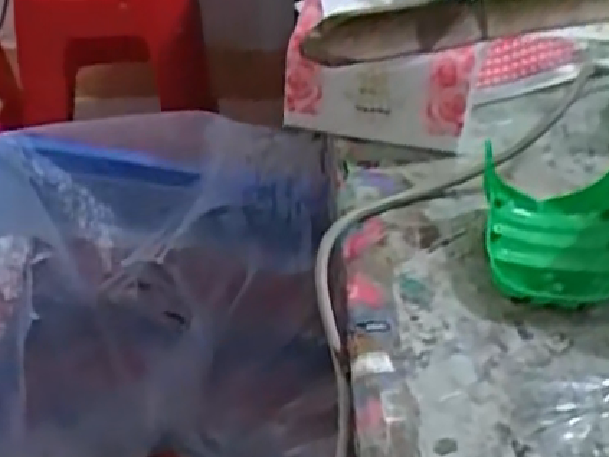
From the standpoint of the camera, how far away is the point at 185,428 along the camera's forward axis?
3.342 feet

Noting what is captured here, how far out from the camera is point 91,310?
917 mm

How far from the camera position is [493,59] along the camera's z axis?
0.602 meters

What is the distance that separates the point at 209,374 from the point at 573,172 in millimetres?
562

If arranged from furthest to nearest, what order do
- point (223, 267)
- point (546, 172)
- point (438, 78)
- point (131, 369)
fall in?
1. point (131, 369)
2. point (223, 267)
3. point (546, 172)
4. point (438, 78)

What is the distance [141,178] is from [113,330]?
183 millimetres

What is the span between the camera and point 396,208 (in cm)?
50.4

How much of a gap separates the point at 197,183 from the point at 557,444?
554mm

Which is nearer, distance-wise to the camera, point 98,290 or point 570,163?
point 570,163

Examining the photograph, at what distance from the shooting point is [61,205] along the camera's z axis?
890mm

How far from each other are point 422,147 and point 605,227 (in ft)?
0.426

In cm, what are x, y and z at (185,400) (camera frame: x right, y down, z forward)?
(-14.9, 21.4, 99.8)

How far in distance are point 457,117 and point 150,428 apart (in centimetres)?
66.3

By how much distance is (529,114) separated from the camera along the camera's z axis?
1.931 feet

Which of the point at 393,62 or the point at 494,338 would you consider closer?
the point at 494,338

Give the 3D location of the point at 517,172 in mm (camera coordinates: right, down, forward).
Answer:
(142, -37, 543)

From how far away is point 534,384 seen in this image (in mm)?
421

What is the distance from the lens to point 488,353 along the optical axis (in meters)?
0.434

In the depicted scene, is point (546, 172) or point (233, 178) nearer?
point (546, 172)

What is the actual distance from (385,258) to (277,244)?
388mm

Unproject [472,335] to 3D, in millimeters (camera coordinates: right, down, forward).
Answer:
(92, 59, 446)

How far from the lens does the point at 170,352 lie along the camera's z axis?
3.169 feet

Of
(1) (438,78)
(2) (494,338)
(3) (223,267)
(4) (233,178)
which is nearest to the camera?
(2) (494,338)
